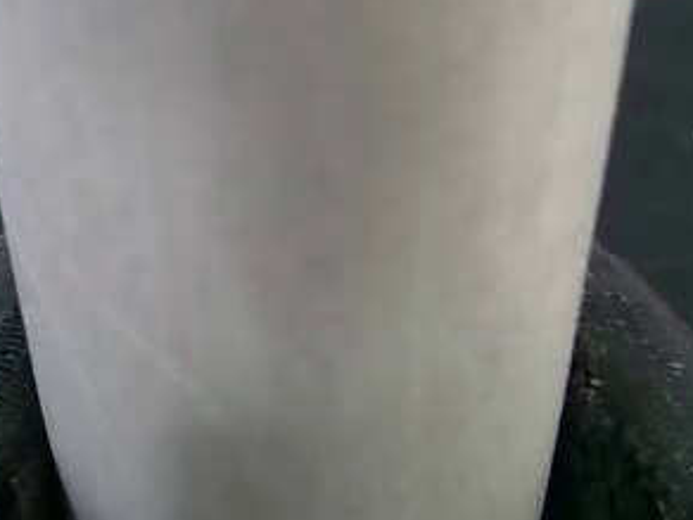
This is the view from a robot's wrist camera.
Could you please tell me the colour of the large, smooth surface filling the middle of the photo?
Pale greyish white
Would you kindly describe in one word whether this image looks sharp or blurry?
Blurry
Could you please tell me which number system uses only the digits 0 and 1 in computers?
The binary system
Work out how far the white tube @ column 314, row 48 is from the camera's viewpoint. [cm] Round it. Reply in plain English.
In this image, the depth of the white tube @ column 314, row 48 is roughly 5 cm.
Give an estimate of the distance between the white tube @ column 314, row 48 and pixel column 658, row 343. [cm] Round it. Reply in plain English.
Straight-line distance, the white tube @ column 314, row 48 to pixel column 658, row 343: 3 cm.
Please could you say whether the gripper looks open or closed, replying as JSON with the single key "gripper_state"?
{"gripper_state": "open"}
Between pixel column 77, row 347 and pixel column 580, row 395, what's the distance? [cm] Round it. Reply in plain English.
The vector from pixel column 77, row 347 to pixel column 580, row 395 has a length of 3 cm.
